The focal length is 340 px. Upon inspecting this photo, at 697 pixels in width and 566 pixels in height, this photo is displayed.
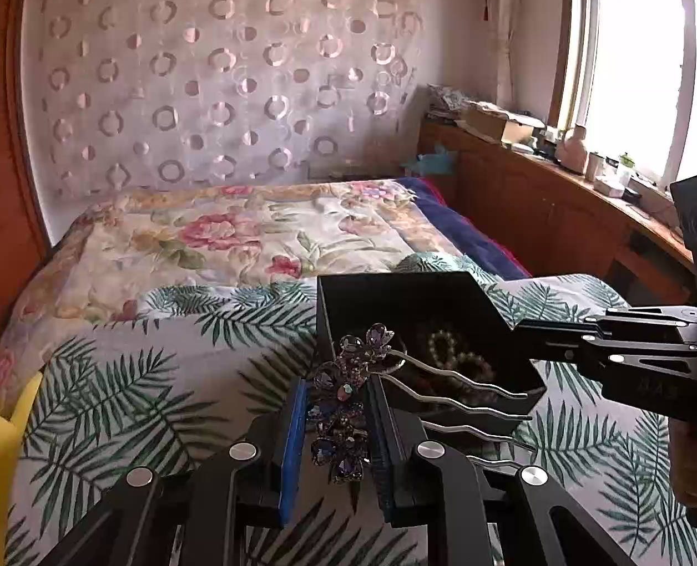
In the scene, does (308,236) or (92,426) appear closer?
(92,426)

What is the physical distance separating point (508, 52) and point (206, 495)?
7.764 ft

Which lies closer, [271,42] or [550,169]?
[550,169]

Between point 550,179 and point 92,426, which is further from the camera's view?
point 550,179

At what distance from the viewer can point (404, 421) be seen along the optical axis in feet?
0.299

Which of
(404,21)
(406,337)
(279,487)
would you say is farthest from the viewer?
(404,21)

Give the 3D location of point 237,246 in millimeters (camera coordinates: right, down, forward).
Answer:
(-311, -105, 928)

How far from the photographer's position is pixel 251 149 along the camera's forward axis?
1.833m

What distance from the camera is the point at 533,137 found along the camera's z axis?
155.8 centimetres

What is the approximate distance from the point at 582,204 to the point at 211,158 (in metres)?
1.902

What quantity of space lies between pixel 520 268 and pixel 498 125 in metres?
0.988

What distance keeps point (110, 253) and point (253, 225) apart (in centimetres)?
45.9

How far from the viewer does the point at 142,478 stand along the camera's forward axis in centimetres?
5.9

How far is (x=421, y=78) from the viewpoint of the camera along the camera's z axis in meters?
1.900

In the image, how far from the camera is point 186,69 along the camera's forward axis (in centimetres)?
142.2

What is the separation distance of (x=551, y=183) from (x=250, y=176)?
1629mm

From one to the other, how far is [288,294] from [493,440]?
59.4cm

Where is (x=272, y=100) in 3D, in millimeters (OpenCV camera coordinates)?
(-419, -1047, 1712)

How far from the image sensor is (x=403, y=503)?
6.3cm

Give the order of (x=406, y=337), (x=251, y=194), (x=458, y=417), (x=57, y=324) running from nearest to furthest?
(x=458, y=417) < (x=406, y=337) < (x=57, y=324) < (x=251, y=194)

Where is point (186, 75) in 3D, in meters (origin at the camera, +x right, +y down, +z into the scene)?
(-0.854, -1.135, 1.444)

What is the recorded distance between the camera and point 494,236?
1681 mm

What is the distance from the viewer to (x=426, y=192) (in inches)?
55.55
